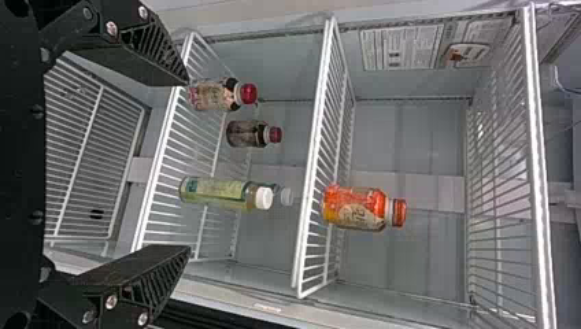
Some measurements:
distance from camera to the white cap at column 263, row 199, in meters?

0.549

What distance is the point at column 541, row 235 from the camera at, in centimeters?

33.3

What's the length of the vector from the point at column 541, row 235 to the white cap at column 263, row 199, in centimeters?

40.0

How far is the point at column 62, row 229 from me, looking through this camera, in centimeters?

79.0

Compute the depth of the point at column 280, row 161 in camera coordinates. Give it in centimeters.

83.8

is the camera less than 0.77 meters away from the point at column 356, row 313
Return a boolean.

true

